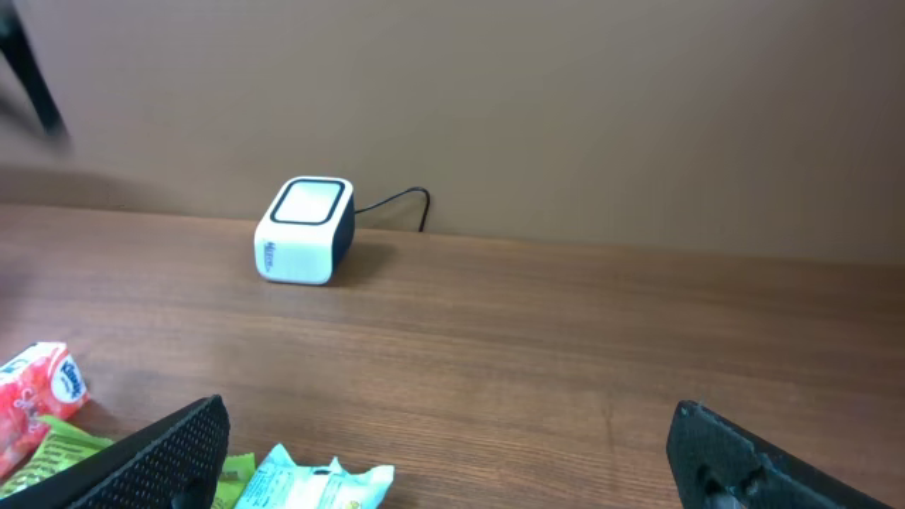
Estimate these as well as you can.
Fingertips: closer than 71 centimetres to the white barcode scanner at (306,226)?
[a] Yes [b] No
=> [a] Yes
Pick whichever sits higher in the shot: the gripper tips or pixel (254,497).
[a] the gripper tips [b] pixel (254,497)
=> [a] the gripper tips
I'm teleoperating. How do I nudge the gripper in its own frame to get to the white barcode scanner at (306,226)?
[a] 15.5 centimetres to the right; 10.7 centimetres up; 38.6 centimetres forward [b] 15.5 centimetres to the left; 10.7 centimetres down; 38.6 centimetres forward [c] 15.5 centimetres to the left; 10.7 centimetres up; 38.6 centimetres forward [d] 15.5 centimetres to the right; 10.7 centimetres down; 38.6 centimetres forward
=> [b] 15.5 centimetres to the left; 10.7 centimetres down; 38.6 centimetres forward
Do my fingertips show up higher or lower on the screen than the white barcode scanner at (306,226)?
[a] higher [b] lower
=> [b] lower
